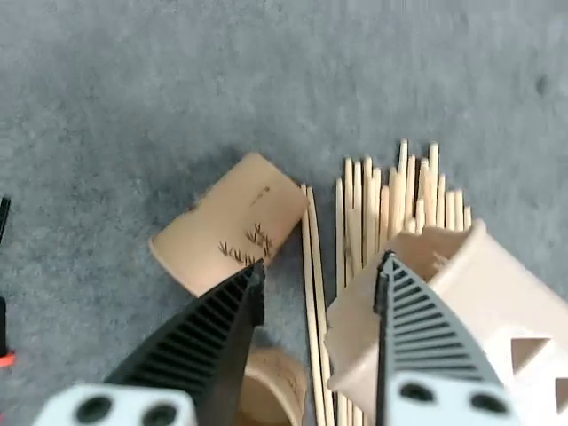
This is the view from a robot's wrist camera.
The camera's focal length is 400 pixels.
What's the camera's distance to the paper cup at (225,222)? -> 0.234 meters
For this image, determine the depth of the chopsticks at (382,196). -> 0.273 meters
Which one's further back, pixel (255,209) or pixel (461,25)? -> pixel (461,25)
Which of these is closer to the viewer: pixel (94,221) or pixel (547,83)? -> pixel (547,83)
At what distance from the camera does pixel (153,74) appear? -> 0.324 meters
